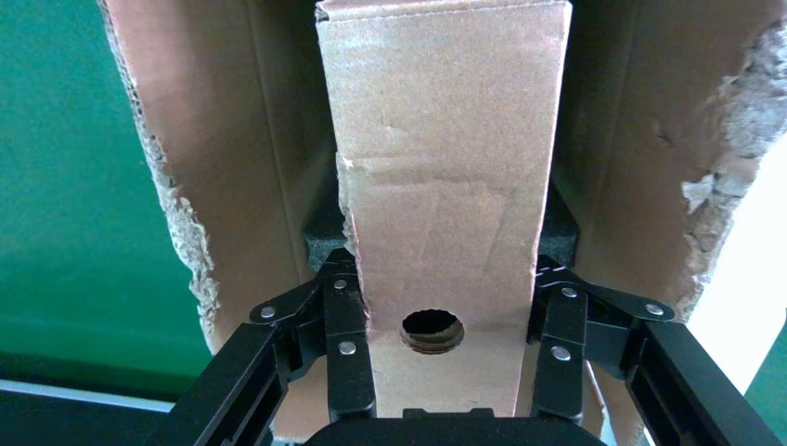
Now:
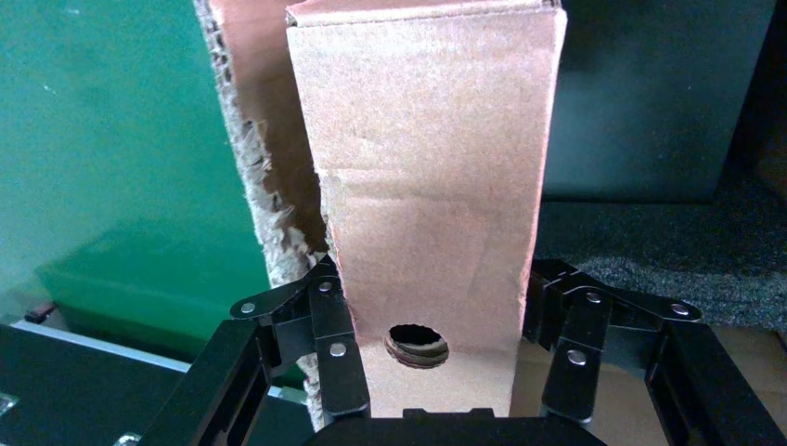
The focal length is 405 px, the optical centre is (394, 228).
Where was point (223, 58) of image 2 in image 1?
[137, 102]
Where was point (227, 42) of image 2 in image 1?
[140, 95]
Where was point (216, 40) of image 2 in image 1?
[134, 94]
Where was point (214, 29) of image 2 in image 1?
[133, 88]
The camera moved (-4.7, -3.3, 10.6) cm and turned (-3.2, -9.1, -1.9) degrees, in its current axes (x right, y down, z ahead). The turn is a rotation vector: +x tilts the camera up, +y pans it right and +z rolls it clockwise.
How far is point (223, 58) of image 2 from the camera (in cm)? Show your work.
In image 1: (137, 102)
Lens distortion: small
Without the rotation = (137, 102) rotated by (3.2, 9.1, 1.9) degrees = (220, 81)
Disparity in y = 81 - 58 = 23 px
Pixels from centre = 81 - 228 = -147 px
Depth = (focal length * move down - pixels from centre * move ahead) / disparity = (405 * (-3.3) - (-147) * 10.6) / 23 = (-1336.5 - (-1558.2)) / 23 = 221.7 / 23 = 9.6 cm
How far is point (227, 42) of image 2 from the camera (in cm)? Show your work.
In image 1: (140, 95)
Lens distortion: small
Without the rotation = (140, 95) rotated by (3.2, 9.1, 1.9) degrees = (223, 74)
Disparity in y = 74 - 42 = 32 px
Pixels from centre = 74 - 228 = -154 px
Depth = (focal length * move down - pixels from centre * move ahead) / disparity = (405 * (-3.3) - (-154) * 10.6) / 32 = (-1336.5 - (-1632.4)) / 32 = 295.9 / 32 = 9.2 cm
